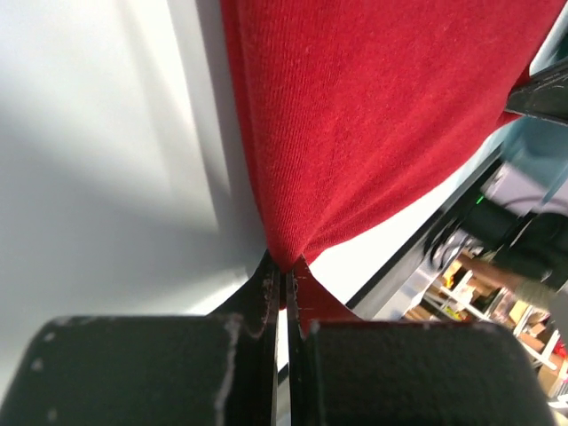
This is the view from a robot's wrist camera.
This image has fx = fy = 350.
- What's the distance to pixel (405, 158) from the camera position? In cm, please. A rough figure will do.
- 18 cm
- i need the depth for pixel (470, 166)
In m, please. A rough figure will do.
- 0.38 m
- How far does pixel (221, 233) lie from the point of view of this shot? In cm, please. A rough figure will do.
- 12 cm
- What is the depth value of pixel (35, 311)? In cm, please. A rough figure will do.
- 8 cm
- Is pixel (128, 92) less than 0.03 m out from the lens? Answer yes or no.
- no
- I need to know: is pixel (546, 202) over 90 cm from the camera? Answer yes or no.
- no
